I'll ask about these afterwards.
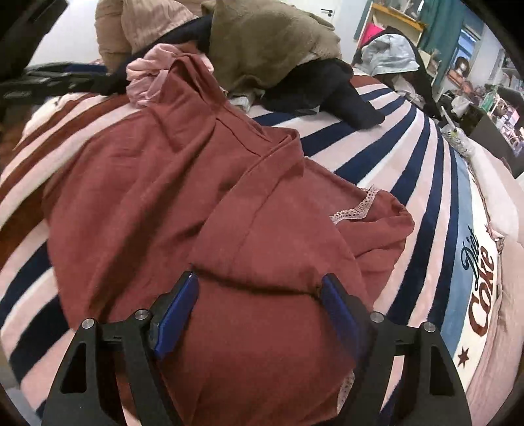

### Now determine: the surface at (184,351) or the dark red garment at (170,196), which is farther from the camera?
Looks like the dark red garment at (170,196).

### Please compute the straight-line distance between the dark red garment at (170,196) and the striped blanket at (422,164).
I'd say 470 mm.

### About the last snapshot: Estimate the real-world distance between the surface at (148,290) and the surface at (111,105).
About 343 mm, straight-line.

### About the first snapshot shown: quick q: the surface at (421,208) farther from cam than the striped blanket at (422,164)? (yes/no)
no

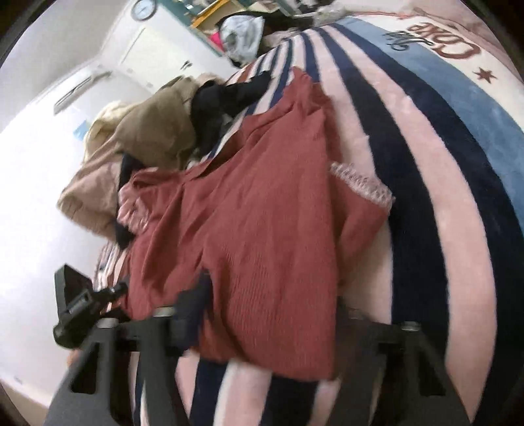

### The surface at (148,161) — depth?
It's 364 mm away.

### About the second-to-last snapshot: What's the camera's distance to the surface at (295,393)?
81 mm.

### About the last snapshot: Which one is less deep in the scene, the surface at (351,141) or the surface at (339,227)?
It looks like the surface at (339,227) is nearer.

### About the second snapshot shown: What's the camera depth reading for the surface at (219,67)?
Depth: 2206 mm.

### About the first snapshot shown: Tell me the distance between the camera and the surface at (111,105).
Close to 244 mm.

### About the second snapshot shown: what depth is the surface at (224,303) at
101 mm or so.

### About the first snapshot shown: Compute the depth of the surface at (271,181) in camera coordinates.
About 158 mm.

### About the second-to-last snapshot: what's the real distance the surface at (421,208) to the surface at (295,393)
Around 306 mm.

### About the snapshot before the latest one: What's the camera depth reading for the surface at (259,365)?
Depth: 90 mm.

